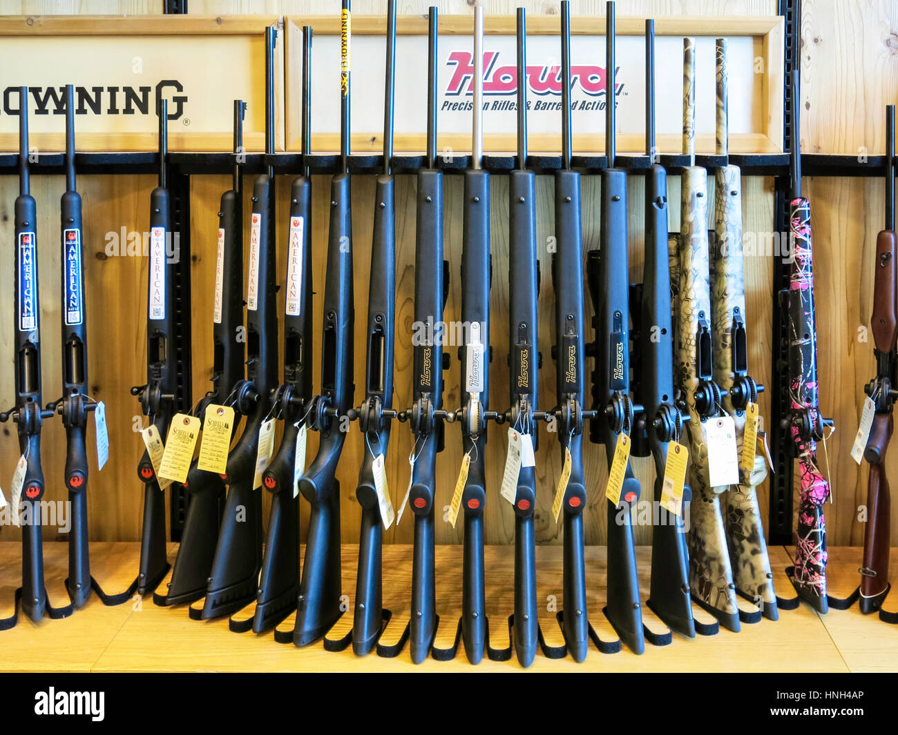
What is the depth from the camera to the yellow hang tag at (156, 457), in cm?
164.0
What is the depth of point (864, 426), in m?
1.617
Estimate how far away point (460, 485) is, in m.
1.464
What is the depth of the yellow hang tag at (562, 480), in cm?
145.6
